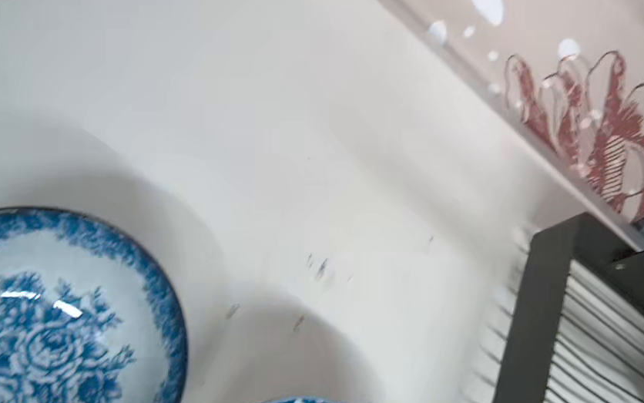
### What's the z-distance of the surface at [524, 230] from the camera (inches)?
Maybe 16 inches.

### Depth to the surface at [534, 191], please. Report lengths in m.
Roughly 0.44 metres from the viewpoint.

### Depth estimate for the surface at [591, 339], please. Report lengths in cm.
Approximately 39 centimetres.

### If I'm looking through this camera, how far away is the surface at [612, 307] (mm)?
399 millimetres, roughly.

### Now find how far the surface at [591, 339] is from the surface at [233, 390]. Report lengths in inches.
Close to 11 inches.

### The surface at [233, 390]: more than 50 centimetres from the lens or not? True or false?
False

